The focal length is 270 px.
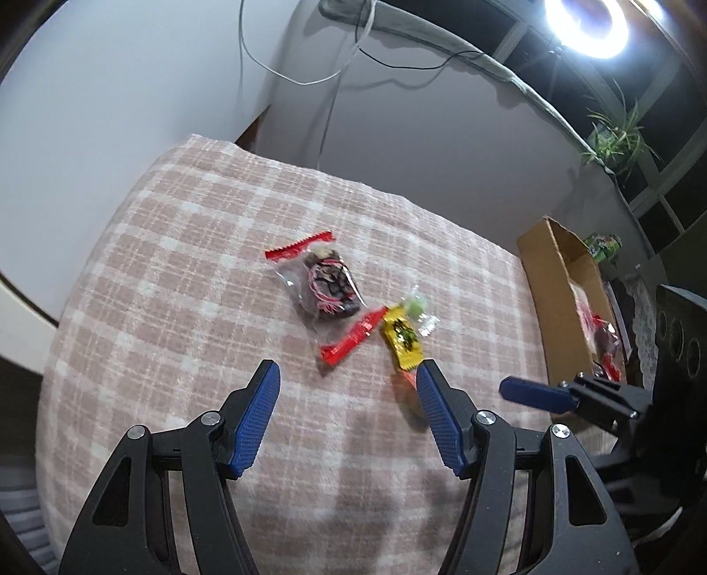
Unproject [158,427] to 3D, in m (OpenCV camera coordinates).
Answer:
(-0.111, 0.078, 0.116)

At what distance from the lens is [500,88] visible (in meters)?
0.404

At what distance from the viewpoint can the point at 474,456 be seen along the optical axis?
0.205 feet

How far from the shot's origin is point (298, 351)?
0.171 m

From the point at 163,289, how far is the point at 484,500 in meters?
0.198

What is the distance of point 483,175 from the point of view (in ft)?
2.032

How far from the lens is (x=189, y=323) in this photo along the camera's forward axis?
152 mm

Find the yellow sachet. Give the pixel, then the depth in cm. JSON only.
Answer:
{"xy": [401, 341], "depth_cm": 19.1}

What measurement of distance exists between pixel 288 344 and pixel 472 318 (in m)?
0.169

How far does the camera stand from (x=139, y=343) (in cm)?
13.3

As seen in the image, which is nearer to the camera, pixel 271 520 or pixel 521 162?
pixel 271 520

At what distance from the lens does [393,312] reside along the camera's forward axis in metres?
0.199

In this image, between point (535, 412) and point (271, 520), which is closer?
point (271, 520)

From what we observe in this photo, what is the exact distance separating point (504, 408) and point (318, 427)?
0.173 metres

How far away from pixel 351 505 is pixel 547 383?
0.838 feet

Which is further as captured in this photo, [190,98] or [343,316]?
[190,98]

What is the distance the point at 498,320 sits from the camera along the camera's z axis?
25.0cm

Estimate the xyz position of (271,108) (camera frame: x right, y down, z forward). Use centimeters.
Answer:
(-18.7, -45.4, 53.4)
